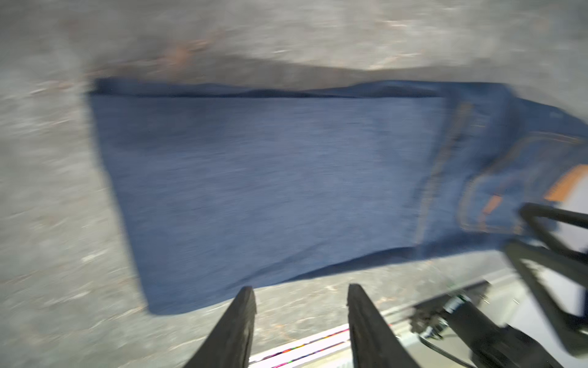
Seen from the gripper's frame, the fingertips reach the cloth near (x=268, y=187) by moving 23 mm to the left, 5 mm up and 94 mm forward.
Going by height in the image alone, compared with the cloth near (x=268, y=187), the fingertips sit lower.
